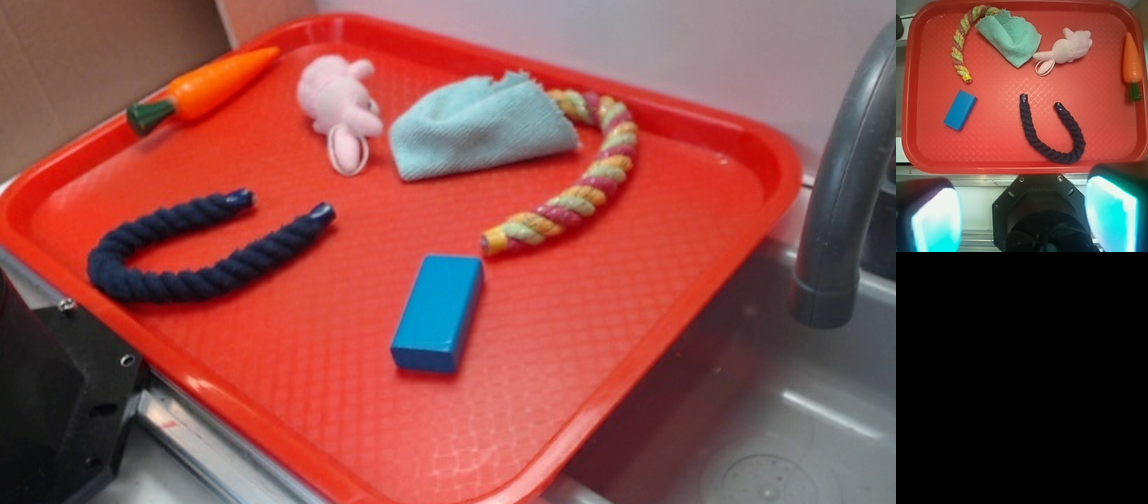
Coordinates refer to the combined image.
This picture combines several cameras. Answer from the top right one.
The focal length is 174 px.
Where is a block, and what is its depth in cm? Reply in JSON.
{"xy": [961, 109], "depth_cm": 27.3}
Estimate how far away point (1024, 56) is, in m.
0.277
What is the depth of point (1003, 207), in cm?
26.6
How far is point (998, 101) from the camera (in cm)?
29.0
